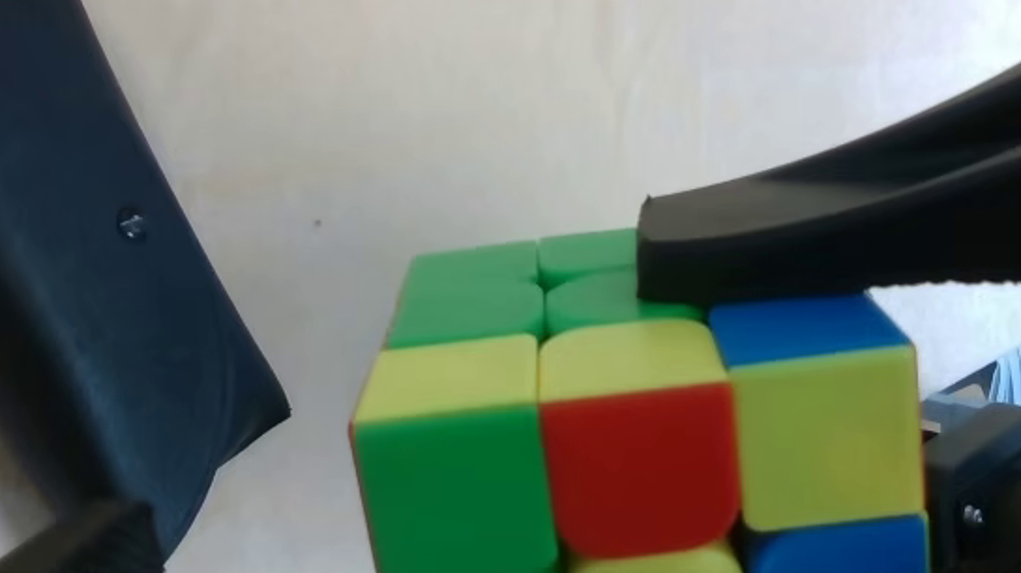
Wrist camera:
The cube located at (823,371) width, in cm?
1.8
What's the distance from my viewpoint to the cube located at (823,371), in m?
0.113
